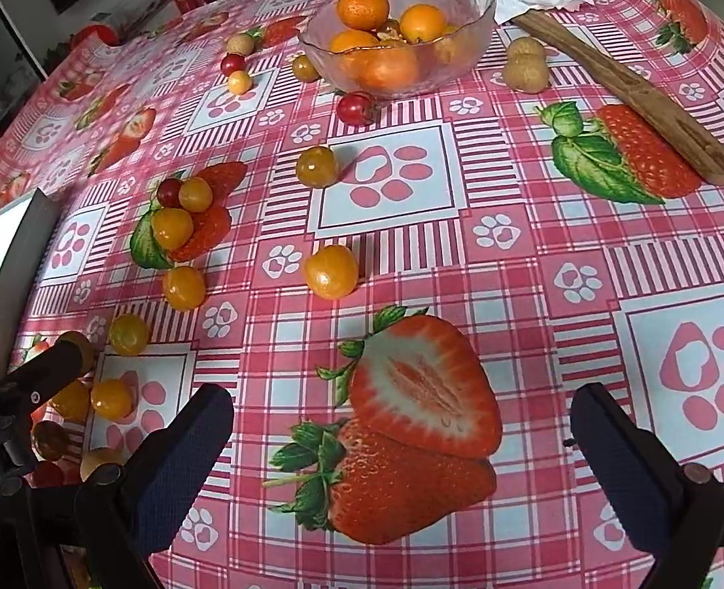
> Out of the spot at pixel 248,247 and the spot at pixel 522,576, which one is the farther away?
The spot at pixel 248,247.
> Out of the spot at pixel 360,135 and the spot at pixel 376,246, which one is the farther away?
The spot at pixel 360,135.
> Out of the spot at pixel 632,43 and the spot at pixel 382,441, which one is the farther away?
The spot at pixel 632,43.
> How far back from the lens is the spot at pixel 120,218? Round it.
25 cm.
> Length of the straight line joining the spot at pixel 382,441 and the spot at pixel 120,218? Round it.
24 cm.
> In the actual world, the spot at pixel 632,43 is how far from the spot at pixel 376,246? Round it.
25 cm.
